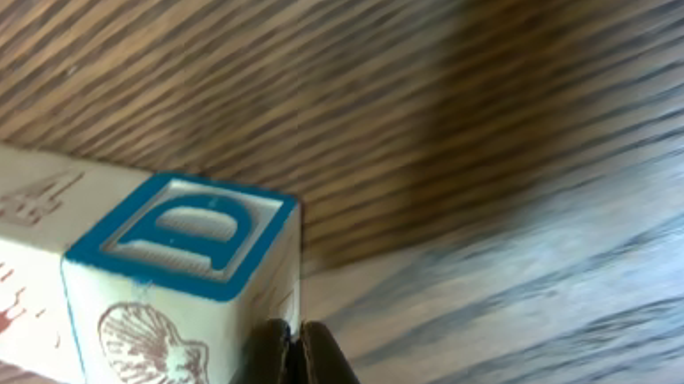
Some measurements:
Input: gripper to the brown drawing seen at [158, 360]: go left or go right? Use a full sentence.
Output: Compared with the jaws, the brown drawing seen at [158, 360] is off to the left.
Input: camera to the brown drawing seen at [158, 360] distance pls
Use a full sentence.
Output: The distance between the lens and the brown drawing seen at [158, 360] is 3.5 inches.
